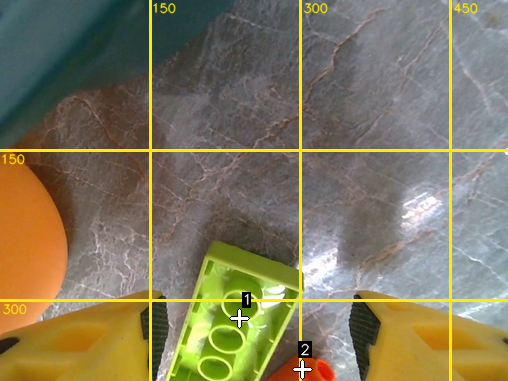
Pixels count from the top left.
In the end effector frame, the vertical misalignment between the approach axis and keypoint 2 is 3.8 cm down.
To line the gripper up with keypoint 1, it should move 0.6 cm to the left and 1.0 cm down.
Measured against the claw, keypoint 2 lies right.
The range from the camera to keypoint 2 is 11.4 cm.
